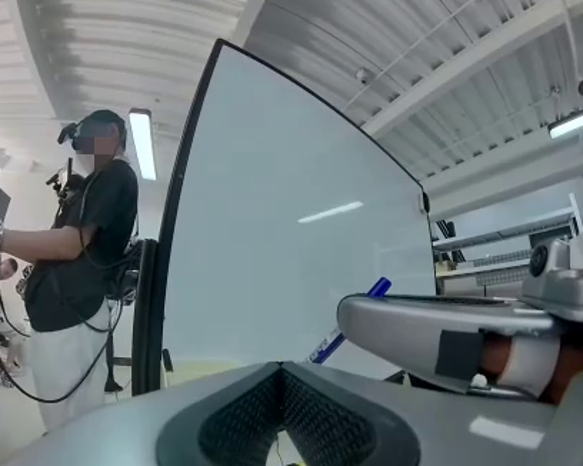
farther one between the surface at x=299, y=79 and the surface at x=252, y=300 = surface at x=299, y=79
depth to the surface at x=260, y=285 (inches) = 14.6
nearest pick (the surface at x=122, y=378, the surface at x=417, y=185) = surface at x=417, y=185
